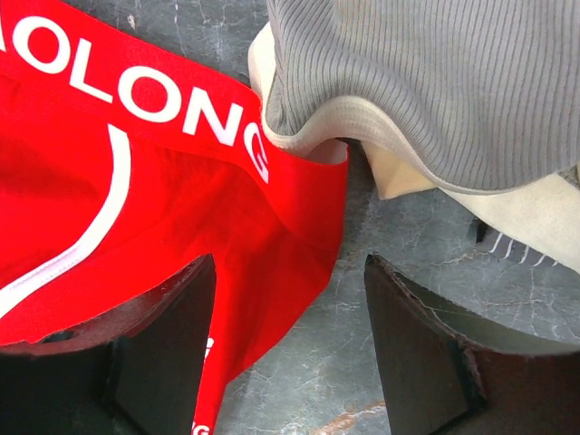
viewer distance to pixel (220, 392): 17.0 cm.
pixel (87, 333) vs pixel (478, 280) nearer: Pixel (87, 333).
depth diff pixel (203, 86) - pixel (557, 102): 6.0 cm.
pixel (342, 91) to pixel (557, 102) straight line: 4.9 cm.
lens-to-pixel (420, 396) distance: 8.5 cm.
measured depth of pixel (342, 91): 10.1 cm.
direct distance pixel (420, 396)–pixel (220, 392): 10.9 cm.
